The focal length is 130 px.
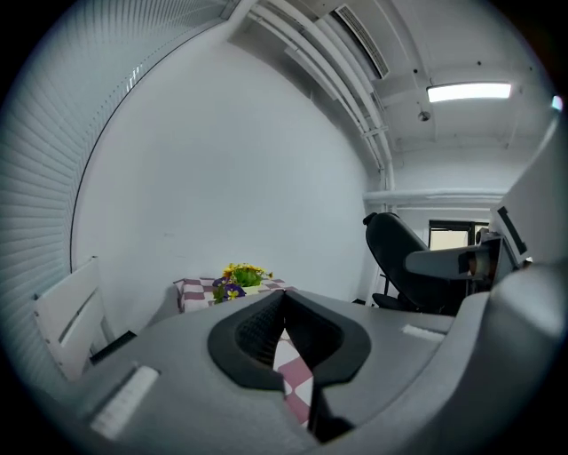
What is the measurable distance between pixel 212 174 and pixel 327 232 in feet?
3.964

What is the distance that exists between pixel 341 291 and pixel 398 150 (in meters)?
2.865

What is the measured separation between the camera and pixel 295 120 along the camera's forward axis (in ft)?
3.374

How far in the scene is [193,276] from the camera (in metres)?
0.617

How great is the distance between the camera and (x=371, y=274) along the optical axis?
7.694ft

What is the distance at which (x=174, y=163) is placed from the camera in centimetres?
52.2

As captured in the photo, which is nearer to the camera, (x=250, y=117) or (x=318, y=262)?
(x=250, y=117)

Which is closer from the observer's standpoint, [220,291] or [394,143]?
[220,291]

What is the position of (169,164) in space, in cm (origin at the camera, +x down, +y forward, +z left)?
(-30.6, 50.5, 56.5)

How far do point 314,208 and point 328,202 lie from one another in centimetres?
27.3

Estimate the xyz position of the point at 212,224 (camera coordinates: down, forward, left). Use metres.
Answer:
(-0.015, 0.678, 0.388)

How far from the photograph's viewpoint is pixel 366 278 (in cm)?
238.8

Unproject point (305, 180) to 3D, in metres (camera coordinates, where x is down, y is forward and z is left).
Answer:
(-0.410, 1.144, -0.191)

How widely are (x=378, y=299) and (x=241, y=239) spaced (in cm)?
181.8

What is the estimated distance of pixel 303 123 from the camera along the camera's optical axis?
1.088 meters

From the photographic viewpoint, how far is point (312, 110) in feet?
3.874

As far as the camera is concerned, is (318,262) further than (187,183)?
Yes

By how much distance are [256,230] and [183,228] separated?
0.431m

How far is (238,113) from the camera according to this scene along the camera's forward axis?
698 mm

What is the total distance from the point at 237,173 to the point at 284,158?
1.367 ft

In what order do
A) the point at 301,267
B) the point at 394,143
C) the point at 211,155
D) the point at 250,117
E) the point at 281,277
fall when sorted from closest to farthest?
the point at 211,155, the point at 250,117, the point at 281,277, the point at 301,267, the point at 394,143

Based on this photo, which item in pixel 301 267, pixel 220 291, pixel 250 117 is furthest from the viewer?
pixel 301 267

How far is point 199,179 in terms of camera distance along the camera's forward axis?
2.011ft
